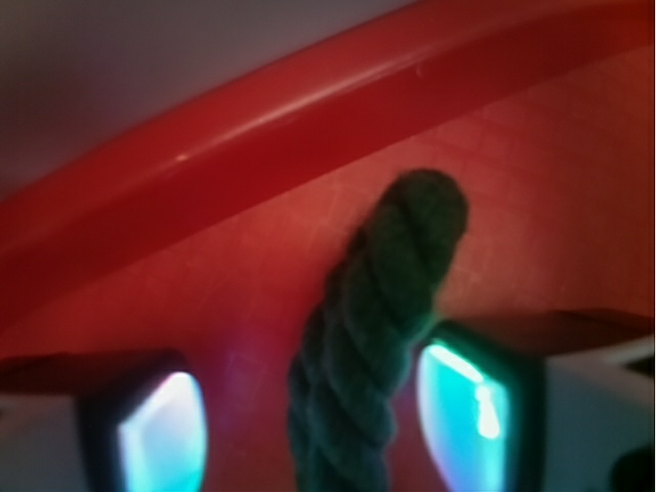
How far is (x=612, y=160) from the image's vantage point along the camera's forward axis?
69 millimetres

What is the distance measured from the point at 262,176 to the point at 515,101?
58mm

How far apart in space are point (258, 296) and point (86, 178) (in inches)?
1.62

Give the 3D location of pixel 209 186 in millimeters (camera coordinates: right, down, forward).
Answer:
(-20, -13, 67)

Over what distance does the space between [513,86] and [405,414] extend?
7.3 cm

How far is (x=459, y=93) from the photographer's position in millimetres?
68

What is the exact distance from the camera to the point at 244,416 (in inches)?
2.74

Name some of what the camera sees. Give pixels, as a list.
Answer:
- rope (369,338)

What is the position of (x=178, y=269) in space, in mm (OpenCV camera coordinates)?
(-29, 4, 73)

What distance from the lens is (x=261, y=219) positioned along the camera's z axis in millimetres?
73

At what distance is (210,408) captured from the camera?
7.0 cm

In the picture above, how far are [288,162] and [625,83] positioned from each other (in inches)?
3.25

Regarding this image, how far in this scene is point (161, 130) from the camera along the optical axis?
0.063 metres

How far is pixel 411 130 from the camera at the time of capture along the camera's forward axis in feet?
0.235

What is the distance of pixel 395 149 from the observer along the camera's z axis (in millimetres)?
72
